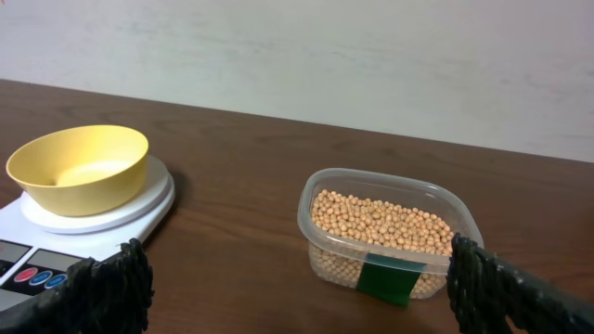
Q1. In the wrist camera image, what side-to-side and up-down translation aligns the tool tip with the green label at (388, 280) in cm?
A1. right 8.1, down 12.8

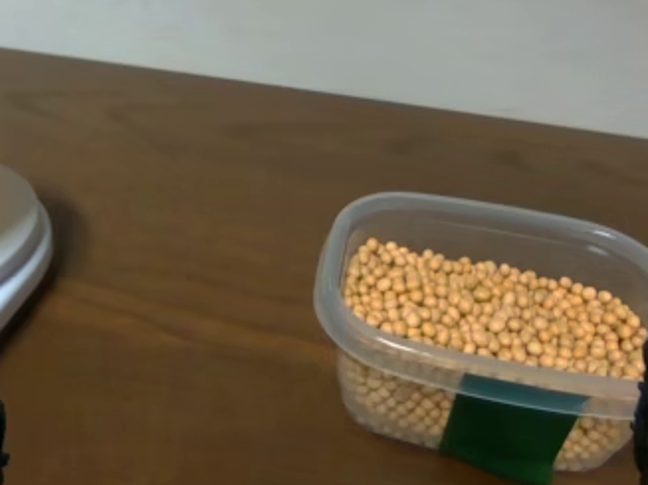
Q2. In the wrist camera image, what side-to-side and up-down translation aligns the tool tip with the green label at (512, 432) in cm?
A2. right 8.2, down 12.7

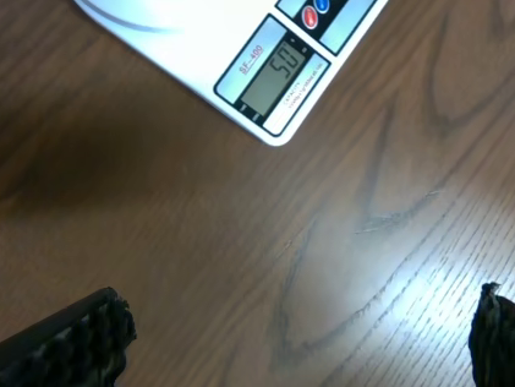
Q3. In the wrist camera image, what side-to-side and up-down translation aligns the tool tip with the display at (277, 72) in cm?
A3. left 1.9, up 1.5

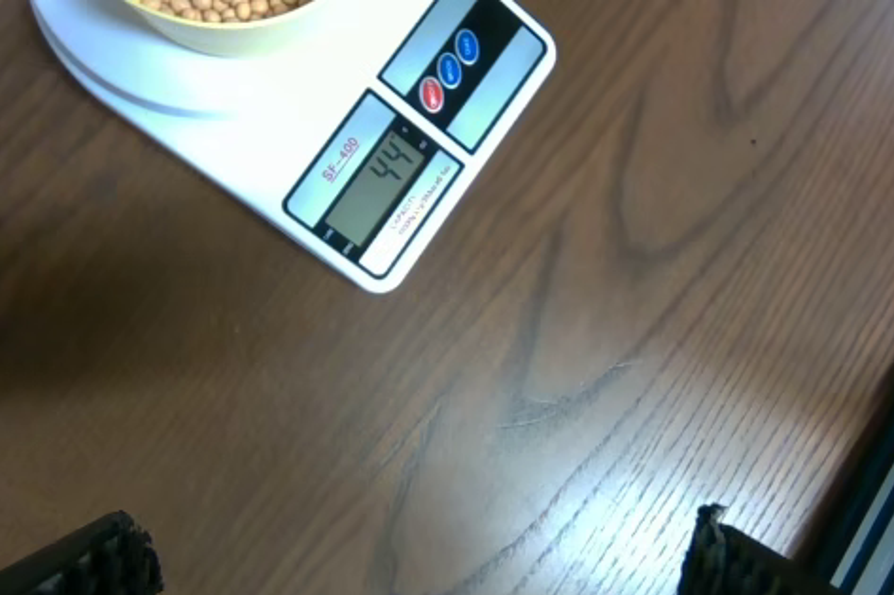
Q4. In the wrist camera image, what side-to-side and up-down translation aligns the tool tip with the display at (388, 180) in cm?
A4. left 1.6, up 1.5

